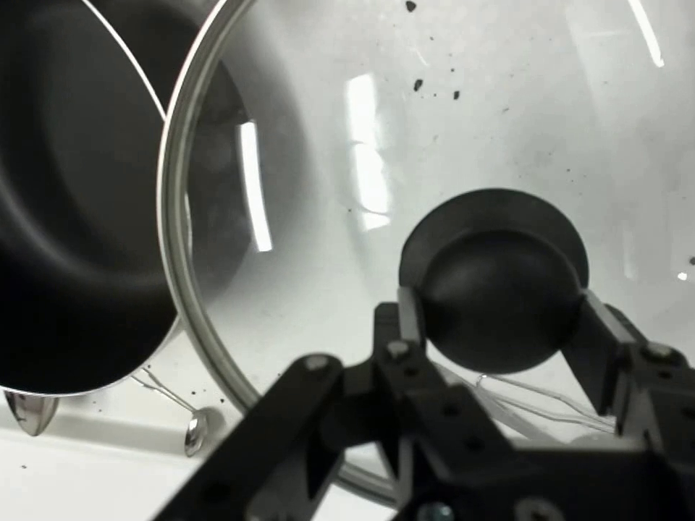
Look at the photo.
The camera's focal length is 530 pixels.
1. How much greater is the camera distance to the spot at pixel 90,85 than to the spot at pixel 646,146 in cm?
8.0 centimeters
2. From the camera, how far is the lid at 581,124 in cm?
28.8 centimeters
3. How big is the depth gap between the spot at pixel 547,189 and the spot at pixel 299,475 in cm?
20.6 centimeters
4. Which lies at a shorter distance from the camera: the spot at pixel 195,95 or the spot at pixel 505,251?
the spot at pixel 505,251
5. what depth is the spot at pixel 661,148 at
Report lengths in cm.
28.1 centimeters
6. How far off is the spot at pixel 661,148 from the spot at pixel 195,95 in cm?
24.2 centimeters
